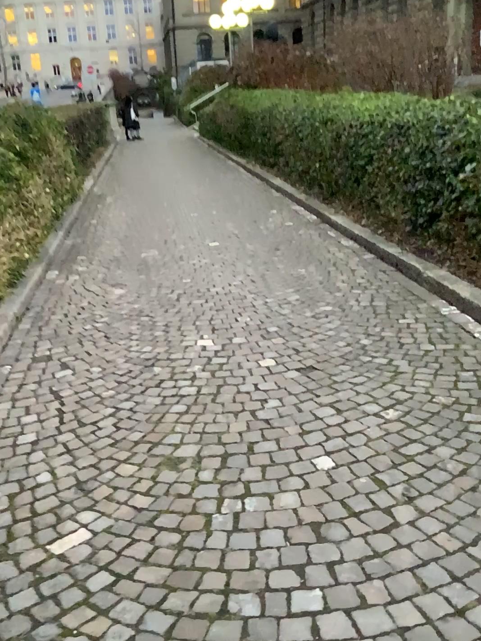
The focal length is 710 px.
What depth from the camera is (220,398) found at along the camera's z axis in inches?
142

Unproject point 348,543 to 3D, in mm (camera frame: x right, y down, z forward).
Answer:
(358, 739, 2378)

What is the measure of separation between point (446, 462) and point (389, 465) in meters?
0.23

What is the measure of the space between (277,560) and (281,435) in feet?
2.92

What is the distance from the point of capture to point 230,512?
2.61 meters

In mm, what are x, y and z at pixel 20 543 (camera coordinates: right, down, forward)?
(-780, 792, 2521)

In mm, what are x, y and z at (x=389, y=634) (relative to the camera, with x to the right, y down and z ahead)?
(408, 862, 1974)

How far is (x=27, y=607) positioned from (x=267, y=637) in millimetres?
753

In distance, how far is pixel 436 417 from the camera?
3205 millimetres

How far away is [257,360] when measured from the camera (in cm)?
406

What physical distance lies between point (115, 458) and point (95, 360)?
4.21ft

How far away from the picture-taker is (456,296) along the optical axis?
16.5 feet

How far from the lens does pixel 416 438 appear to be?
9.97 ft

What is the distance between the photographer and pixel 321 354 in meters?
4.08

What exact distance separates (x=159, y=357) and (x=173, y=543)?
189cm

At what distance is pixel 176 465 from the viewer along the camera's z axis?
2986mm

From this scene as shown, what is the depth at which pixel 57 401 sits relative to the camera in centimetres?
373
